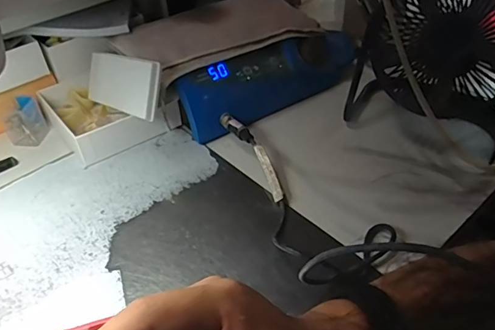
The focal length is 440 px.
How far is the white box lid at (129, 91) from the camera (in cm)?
49.4
